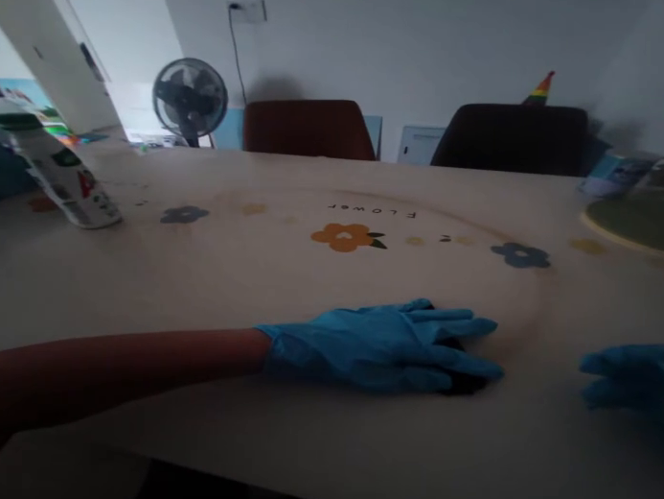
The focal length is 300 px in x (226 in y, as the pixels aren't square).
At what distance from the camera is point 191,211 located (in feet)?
1.779

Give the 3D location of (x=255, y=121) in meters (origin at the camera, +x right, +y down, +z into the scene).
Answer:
(-0.228, -0.505, 0.923)

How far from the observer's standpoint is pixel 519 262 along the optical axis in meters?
0.402

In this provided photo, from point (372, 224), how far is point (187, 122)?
4.999 ft

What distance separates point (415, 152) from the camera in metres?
1.650

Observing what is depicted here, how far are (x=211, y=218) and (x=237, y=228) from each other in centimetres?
6.6

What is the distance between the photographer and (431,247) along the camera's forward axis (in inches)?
16.99

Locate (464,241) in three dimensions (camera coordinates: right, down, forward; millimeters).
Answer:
(202, -15, 445)

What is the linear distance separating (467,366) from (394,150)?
1668 millimetres

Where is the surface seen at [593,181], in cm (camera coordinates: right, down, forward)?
(54.1, -18.4, 59.9)

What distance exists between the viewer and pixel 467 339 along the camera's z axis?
0.904 feet

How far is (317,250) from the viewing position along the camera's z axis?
1.409 ft

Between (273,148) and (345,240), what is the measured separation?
25.62 inches

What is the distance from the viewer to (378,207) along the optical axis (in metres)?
0.549

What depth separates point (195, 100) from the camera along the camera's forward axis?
1.456m

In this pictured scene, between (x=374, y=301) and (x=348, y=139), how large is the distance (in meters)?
0.855

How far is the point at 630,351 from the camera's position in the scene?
7.74 inches
